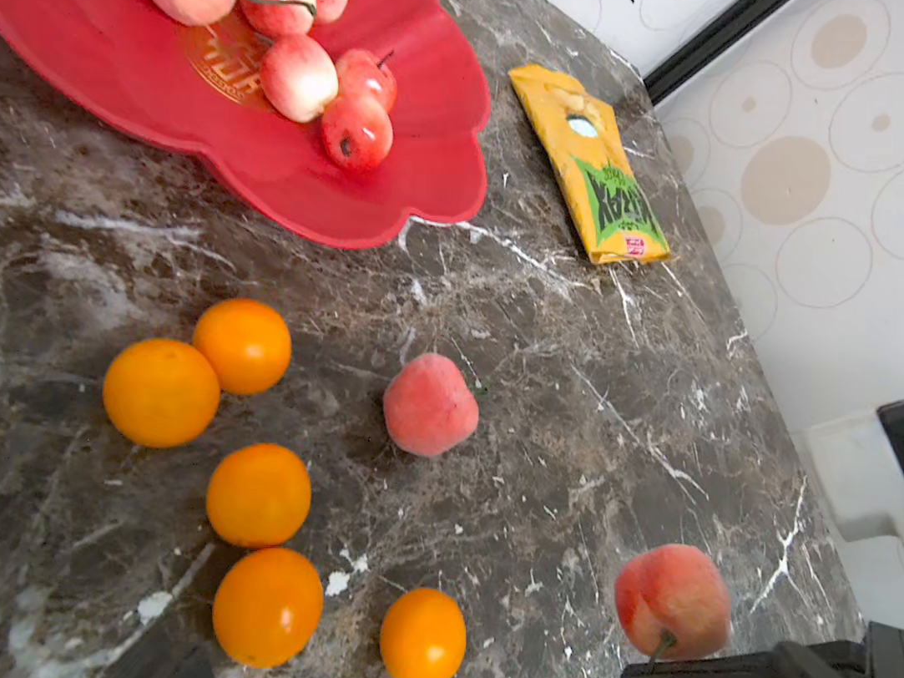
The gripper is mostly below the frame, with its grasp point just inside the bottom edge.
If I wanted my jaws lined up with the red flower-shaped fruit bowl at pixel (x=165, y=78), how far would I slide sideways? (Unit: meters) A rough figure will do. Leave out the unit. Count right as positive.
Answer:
-0.14
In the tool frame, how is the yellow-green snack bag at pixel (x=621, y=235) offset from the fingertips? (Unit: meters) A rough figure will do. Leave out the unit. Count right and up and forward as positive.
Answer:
0.12, -0.05, 0.42
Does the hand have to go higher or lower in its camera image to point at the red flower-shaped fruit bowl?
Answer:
up
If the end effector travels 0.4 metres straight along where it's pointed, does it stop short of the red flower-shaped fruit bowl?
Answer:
No.
